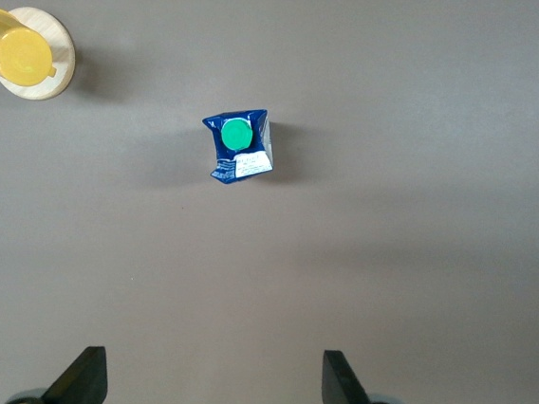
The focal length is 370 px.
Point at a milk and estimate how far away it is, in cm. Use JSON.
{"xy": [239, 147], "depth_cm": 38.2}
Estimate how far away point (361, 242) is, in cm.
59.9
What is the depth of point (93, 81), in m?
0.573
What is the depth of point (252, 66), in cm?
55.3
